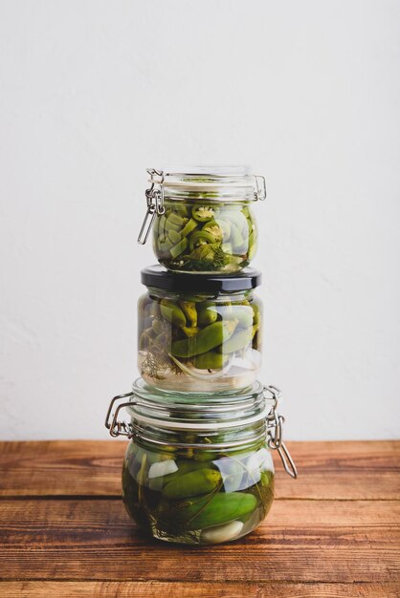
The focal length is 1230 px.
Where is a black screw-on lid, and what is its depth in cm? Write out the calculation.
Pixel: (200, 280)
Edges: (141, 279), (260, 282)
Apparent size = sqrt((260 - 141)^2 + (282 - 279)^2) = 119 px
Physical size: about 8.2 cm
Depth = focal length * physical size / apparent size = 1230 * 8.2 / 119 = 84.8 cm
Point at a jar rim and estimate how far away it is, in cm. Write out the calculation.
Pixel: (198, 409)
Edges: (127, 407), (271, 409)
Apparent size = sqrt((271 - 127)^2 + (409 - 407)^2) = 144 px
Physical size: about 10.0 cm
Depth = focal length * physical size / apparent size = 1230 * 10.0 / 144 = 85.4 cm
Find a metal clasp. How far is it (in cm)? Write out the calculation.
Pixel: (277, 431)
Edges: (267, 386), (291, 477)
Apparent size = sqrt((291 - 267)^2 + (477 - 386)^2) = 94 px
Physical size: about 6.9 cm
Depth = focal length * physical size / apparent size = 1230 * 6.9 / 94 = 90.3 cm
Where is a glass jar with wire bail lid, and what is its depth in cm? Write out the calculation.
Pixel: (199, 463)
Edges: (124, 461), (293, 463)
Apparent size = sqrt((293 - 124)^2 + (463 - 461)^2) = 169 px
Physical size: about 11.6 cm
Depth = focal length * physical size / apparent size = 1230 * 11.6 / 169 = 84.4 cm
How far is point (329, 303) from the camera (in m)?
1.09
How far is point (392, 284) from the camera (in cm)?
109.7
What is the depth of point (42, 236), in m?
1.06
